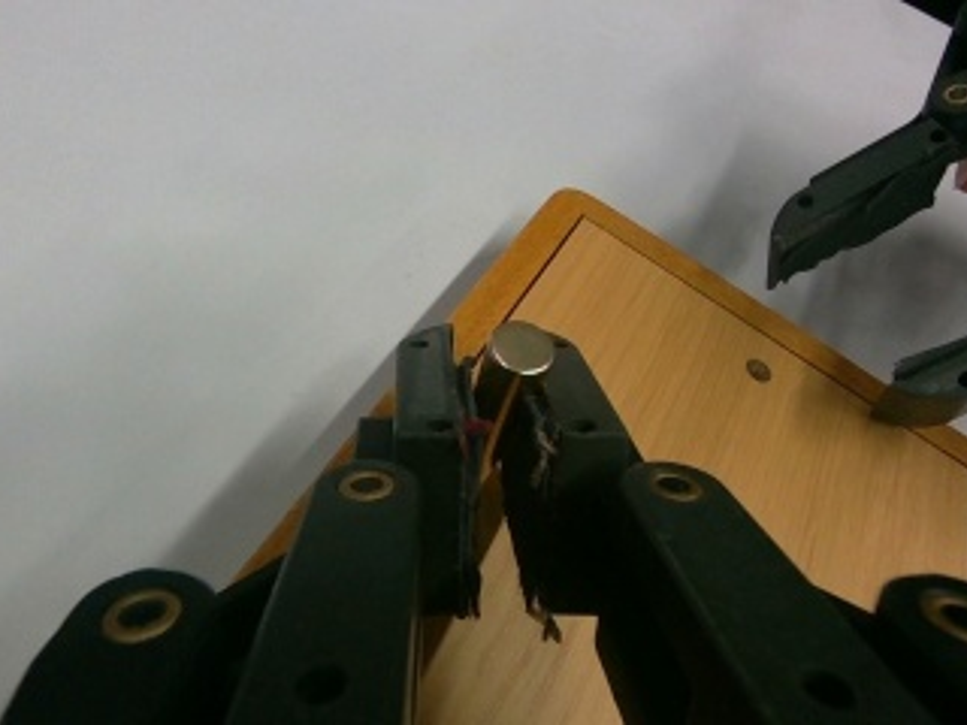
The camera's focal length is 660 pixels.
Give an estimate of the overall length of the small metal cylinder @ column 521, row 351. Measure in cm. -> Approx. 1.4 cm
